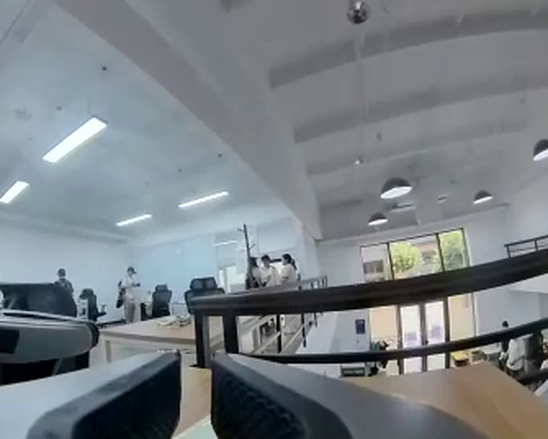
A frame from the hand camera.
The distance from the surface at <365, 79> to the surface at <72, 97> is 442 centimeters.
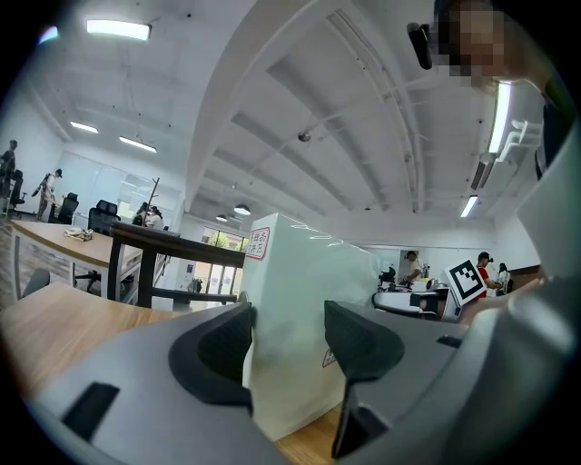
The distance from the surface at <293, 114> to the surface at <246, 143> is 162 centimeters.
